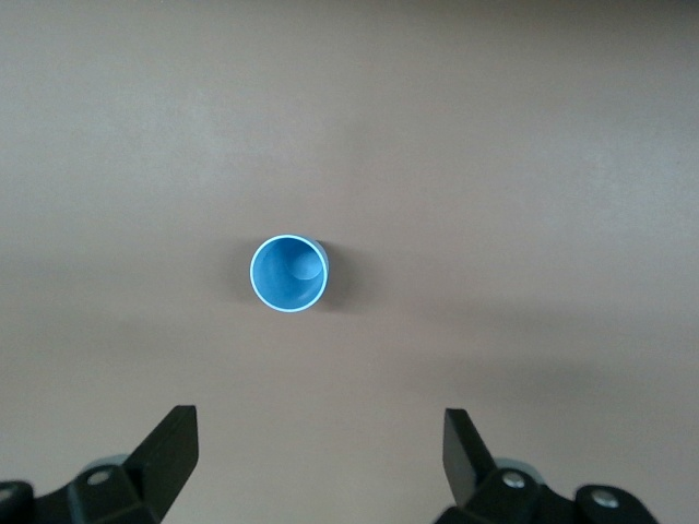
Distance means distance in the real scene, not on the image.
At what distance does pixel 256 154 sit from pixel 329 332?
0.785ft

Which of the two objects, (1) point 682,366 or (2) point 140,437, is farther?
(2) point 140,437

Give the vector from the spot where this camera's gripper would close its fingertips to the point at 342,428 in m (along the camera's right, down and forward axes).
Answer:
(-0.002, 0.158, 0.392)

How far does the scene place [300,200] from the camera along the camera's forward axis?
52.0 cm

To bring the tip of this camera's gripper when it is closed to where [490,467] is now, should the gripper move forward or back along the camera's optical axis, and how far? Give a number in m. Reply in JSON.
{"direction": "back", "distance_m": 0.050}

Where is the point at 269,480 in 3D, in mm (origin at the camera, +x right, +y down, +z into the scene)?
(-113, 296, 571)

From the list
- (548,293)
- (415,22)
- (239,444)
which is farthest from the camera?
(239,444)

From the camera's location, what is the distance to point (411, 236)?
20.43 inches

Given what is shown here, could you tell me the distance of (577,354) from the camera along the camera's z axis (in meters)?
0.529

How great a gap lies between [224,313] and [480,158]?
37.1cm

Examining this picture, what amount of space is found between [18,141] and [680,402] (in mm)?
899

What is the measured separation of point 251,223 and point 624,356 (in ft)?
1.627

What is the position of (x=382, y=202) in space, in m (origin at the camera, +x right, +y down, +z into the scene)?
(0.037, -0.074, 0.515)

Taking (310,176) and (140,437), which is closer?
(310,176)

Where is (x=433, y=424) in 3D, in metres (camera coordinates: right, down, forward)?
(0.105, 0.209, 0.549)

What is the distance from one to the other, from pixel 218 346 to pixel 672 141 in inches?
23.89

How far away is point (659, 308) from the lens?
51.7 centimetres

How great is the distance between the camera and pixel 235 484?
1.885ft

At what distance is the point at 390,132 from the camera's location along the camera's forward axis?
50.4 centimetres

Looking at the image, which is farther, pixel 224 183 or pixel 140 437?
pixel 140 437

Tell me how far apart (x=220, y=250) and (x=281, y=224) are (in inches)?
3.36

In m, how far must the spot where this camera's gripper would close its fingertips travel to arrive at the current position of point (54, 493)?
0.087

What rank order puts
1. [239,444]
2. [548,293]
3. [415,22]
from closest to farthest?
1. [415,22]
2. [548,293]
3. [239,444]

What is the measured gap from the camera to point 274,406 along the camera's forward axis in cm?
55.7

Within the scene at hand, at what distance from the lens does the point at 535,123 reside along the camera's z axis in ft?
1.625

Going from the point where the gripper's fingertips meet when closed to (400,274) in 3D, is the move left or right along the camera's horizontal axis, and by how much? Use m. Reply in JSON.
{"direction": "right", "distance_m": 0.070}

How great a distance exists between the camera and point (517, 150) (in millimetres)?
500
